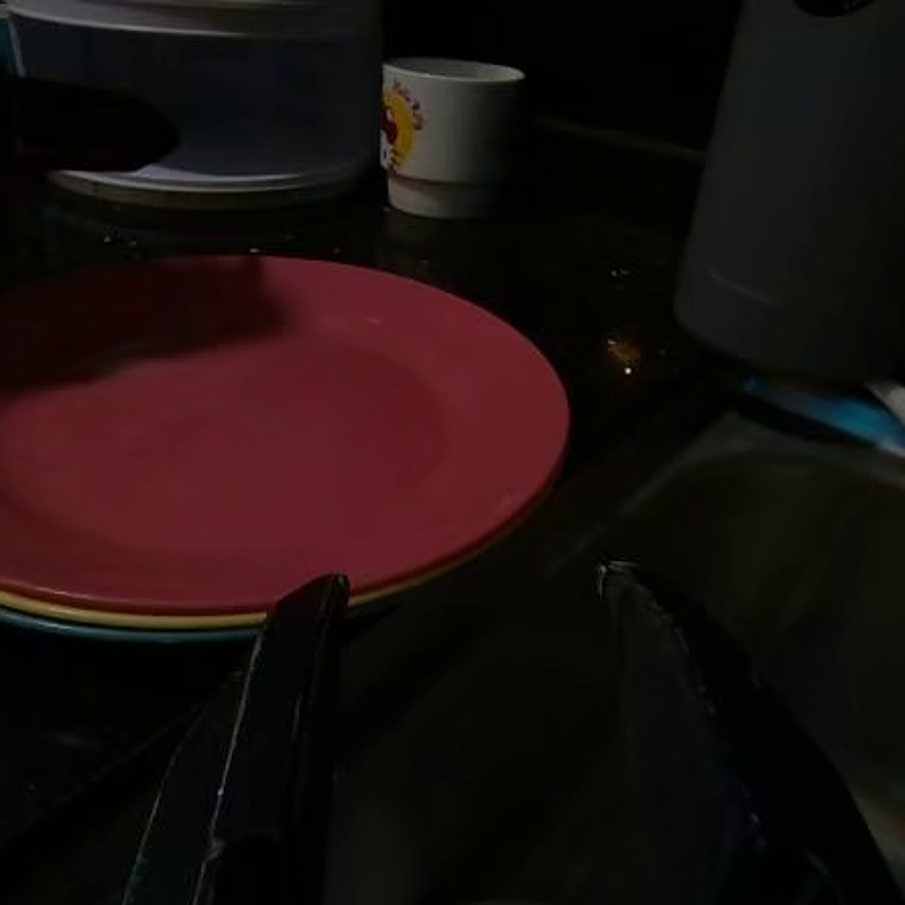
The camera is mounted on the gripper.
- Can I get the width of the small cup located at 446,110?
- 7.5 centimetres
- From the camera, how far is the small cup located at 446,110?
- 46.2 centimetres
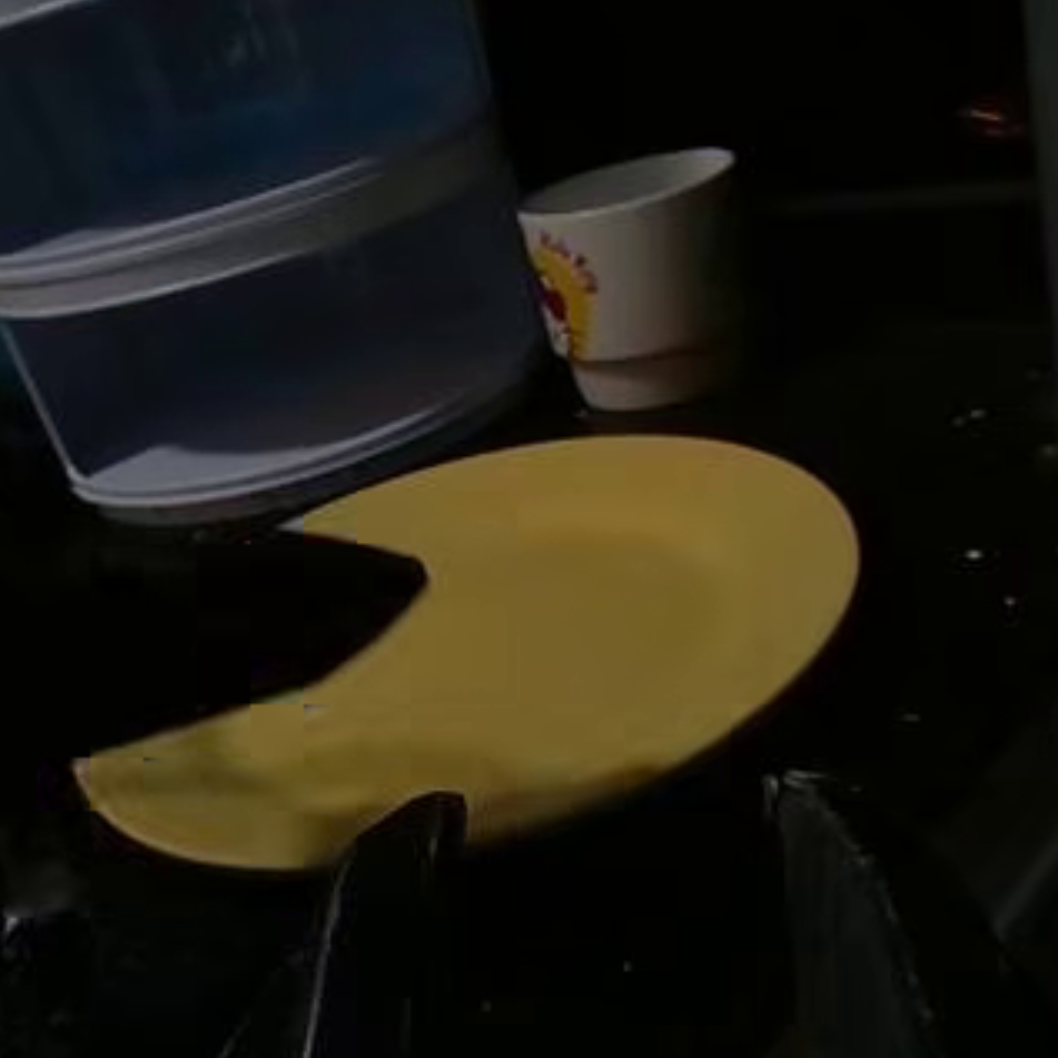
- From the camera, how far is the yellow plate located at 632,592?
- 36.7 centimetres
